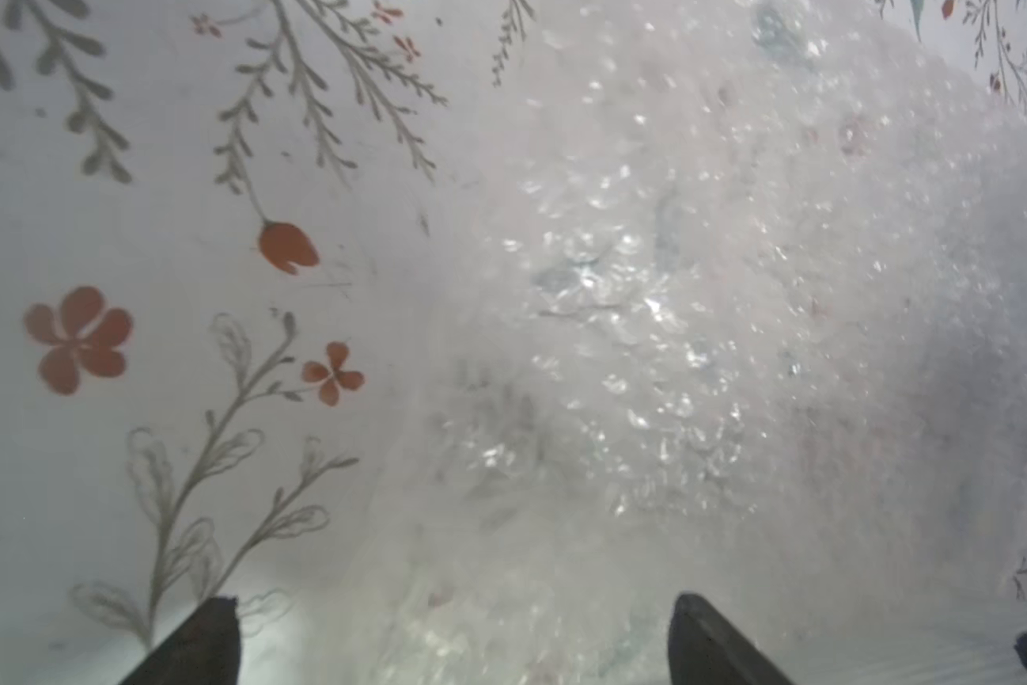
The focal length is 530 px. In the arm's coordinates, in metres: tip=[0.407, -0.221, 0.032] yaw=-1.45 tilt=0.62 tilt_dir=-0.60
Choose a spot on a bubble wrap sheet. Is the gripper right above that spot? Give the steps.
Bubble wrap sheet: pixel (781, 259)
Going straight down, the gripper lands at: (427, 565)
Gap right in the image ≈ 0.113 m
Gap up in the image ≈ 0.066 m
Image right, in the arm's axes = (cos(yaw), sin(yaw)) = (cos(-1.45), sin(-1.45)) = (0.121, -0.993)
Image up, in the arm's axes = (-sin(yaw), cos(yaw)) = (0.993, 0.121)
Move = gap right · image right + gap up · image up = 0.113 · (0.121, -0.993) + 0.066 · (0.993, 0.121) = (0.079, -0.104) m
Target = tip + move = (0.407, -0.221) + (0.079, -0.104) = (0.486, -0.325) m
Distance to move = √(0.079² + (-0.104)²) = 0.131 m
Lined up (within 0.02 m)? 0.131 ≥ 0.02, so no
